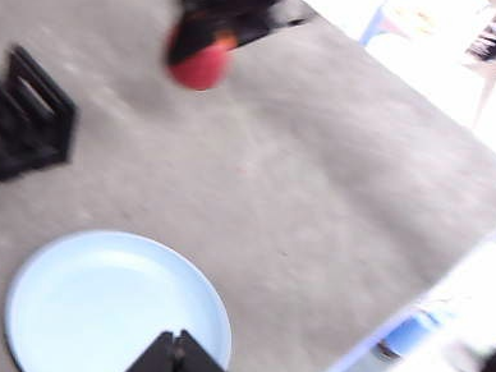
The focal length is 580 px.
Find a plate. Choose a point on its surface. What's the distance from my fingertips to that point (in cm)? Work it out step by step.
Where the fingertips would meet: pixel (178, 371), depth ≈ 12.3 cm
Plate: pixel (92, 298), depth ≈ 54.7 cm
Forward = object depth − fingertip depth = 54.7 − 12.3 = 42.4 cm
Right of the fingertips ≈ -7.8 cm
Down from the fingertips ≈ 3.3 cm
Straight-line distance = √(forward² + right² + down²) = √(42.4² + (-7.8)² + 3.3²) = 43.2 cm
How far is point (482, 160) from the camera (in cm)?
90.9
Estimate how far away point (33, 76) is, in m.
0.617
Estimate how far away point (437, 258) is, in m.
0.729
